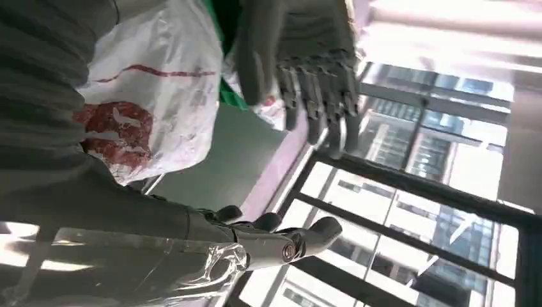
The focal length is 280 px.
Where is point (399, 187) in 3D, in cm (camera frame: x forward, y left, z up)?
(252.9, -116.8, -29.6)

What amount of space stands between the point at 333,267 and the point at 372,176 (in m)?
0.933

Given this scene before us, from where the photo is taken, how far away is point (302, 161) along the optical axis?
9.157 feet

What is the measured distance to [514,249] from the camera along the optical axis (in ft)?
6.831

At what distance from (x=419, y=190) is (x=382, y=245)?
0.601 metres

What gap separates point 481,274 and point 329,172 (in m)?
1.436

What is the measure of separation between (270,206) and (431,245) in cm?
136.8

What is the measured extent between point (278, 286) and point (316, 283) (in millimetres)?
319

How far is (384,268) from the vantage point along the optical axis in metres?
2.253

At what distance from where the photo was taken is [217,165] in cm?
60.8

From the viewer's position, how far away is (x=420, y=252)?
2.247 m

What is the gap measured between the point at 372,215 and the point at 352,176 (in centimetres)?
41.9

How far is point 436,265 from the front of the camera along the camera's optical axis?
7.159 ft

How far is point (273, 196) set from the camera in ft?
8.277

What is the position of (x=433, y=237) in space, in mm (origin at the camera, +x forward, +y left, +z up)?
(2277, -1343, -681)

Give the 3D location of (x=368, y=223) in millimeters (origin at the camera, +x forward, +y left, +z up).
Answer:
(2448, -858, -603)

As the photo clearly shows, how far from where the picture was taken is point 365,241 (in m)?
2.395

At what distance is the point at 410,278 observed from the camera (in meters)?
2.180
